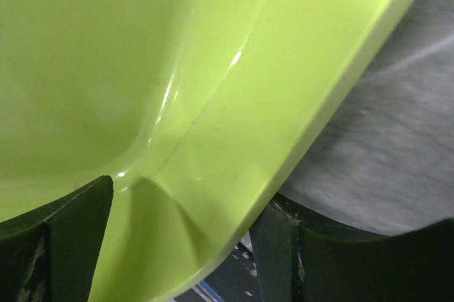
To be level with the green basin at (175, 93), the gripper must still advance 3.9cm.
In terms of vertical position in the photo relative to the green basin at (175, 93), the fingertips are further down.
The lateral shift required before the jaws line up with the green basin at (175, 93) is 0.2cm to the left.
